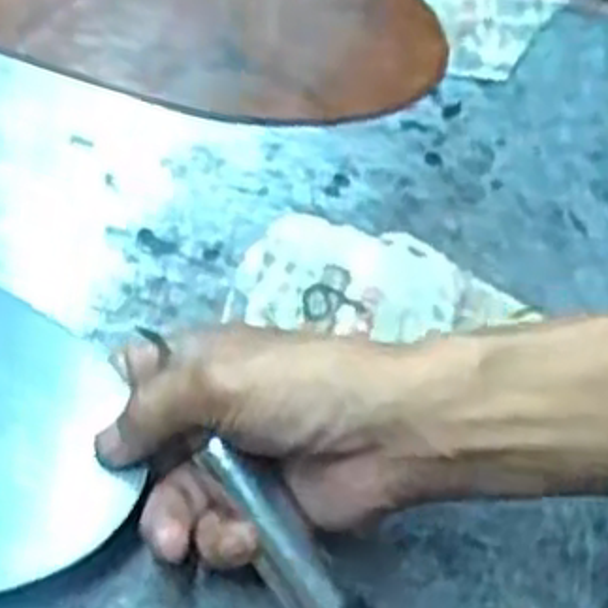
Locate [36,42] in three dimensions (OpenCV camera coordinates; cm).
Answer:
(-13.5, -13.2, 60.2)

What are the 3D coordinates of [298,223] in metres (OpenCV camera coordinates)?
(-0.003, -0.037, 0.559)

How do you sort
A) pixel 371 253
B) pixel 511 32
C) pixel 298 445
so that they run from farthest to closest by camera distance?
pixel 511 32 → pixel 371 253 → pixel 298 445

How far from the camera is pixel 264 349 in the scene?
431mm

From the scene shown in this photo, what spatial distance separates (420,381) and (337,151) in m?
0.201

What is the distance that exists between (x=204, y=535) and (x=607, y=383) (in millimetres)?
152

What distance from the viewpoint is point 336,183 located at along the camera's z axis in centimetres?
58.2

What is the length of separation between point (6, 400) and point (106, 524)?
6.6 cm

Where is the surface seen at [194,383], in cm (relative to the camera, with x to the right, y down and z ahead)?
(-3.8, 2.7, 42.2)

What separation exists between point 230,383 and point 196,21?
10.52 inches

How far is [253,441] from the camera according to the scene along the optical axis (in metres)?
0.425

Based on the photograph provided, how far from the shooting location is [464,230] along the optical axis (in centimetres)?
57.3

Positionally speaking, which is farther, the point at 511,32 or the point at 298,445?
the point at 511,32

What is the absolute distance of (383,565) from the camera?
477 mm

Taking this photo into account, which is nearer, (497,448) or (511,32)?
(497,448)

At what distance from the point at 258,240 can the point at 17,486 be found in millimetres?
168

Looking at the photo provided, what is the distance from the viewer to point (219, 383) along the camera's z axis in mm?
420

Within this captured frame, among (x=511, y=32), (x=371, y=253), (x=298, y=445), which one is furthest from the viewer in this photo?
(x=511, y=32)

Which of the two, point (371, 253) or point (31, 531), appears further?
point (371, 253)

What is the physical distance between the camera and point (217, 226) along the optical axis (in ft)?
1.828

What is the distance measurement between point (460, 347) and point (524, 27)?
282 mm

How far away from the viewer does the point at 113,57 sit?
0.603 metres

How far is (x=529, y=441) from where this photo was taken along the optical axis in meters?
0.416
